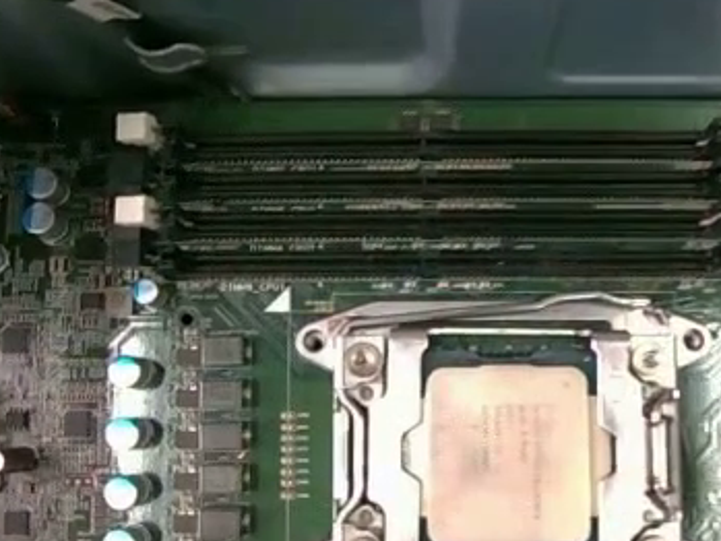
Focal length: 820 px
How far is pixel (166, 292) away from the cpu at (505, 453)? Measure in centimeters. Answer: 9.3
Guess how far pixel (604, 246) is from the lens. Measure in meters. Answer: 0.203
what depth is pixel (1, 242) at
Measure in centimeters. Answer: 21.6
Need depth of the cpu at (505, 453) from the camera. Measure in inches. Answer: 7.4
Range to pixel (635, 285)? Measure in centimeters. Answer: 20.0
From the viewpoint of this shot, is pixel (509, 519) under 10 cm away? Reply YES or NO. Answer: NO.
